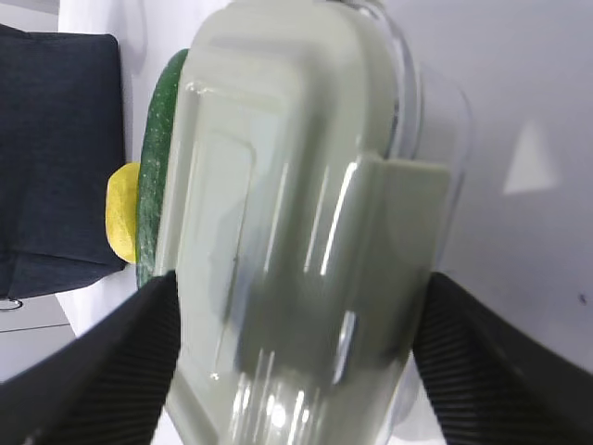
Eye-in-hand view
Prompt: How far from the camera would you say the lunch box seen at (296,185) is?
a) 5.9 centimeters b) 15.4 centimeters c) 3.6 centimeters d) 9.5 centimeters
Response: d)

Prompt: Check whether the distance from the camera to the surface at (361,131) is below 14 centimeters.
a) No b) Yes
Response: b)

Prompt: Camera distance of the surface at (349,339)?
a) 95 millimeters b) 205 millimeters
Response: a)

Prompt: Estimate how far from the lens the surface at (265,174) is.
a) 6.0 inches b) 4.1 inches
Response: b)

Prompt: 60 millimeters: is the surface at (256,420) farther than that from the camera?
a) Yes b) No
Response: a)

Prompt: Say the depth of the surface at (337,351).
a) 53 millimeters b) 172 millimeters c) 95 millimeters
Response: c)

